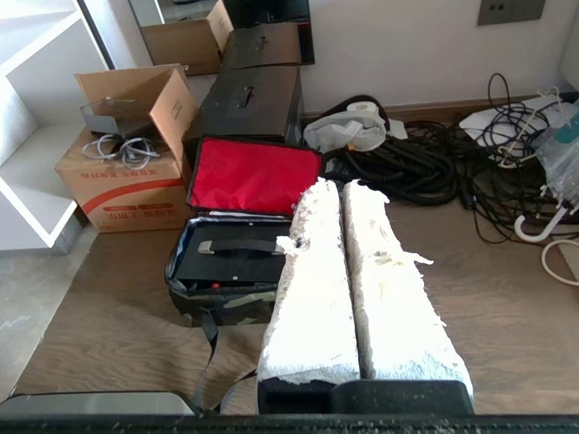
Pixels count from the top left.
1. Would you say the point at (94, 236) lies more than 200 cm from where the camera is?
No.
2. What's the camera's distance to the point at (12, 345)? No need to be exact.
Approx. 90 cm.
3. Roughly how far is the point at (411, 154) from the point at (8, 291) in the actual scene? No need to be exact.
Approx. 113 cm.
4. Depth of the point at (158, 228) from the viewer? No need to be exact.
Approx. 110 cm.
5. Depth of the point at (411, 154) from the viewer? No need to be exact.
Approx. 110 cm.
6. Tell me if the point at (8, 291) is nearer to the camera than 140 cm.
Yes.
7. Calculate the distance from the point at (94, 236) to the point at (12, 345). No need to be exact.
Approx. 33 cm.
8. How far apart, point to point, are the point at (114, 270) and the point at (158, 228)? No need to be exact.
Approx. 16 cm.
